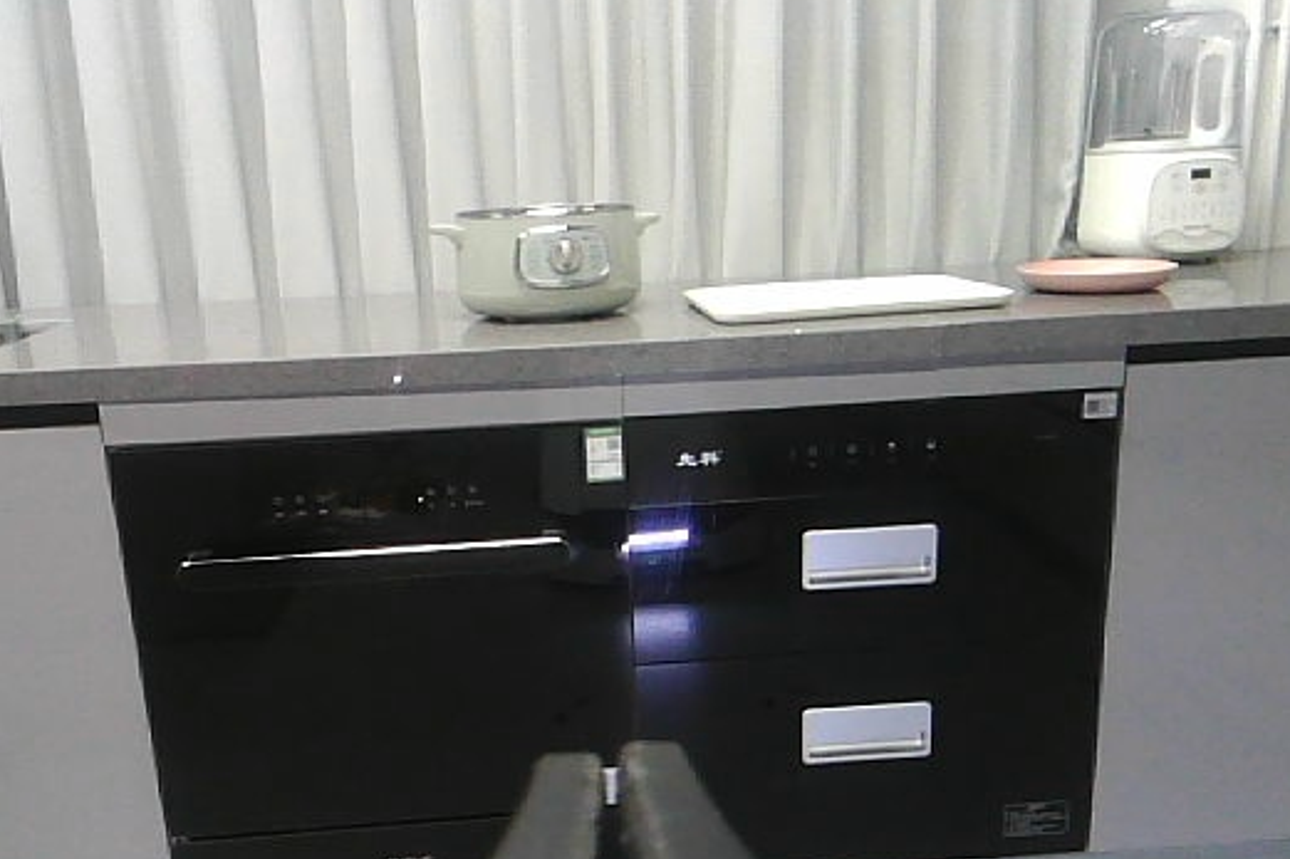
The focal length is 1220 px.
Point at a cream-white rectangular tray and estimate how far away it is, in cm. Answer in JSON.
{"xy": [850, 300], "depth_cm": 154.0}
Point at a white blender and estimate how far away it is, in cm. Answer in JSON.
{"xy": [1162, 134], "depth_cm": 186.9}
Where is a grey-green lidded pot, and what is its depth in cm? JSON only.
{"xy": [548, 258], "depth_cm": 149.6}
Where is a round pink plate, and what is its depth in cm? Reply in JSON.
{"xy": [1098, 276], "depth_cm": 154.6}
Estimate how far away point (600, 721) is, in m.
1.514
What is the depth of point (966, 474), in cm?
145.4
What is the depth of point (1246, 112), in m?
1.824
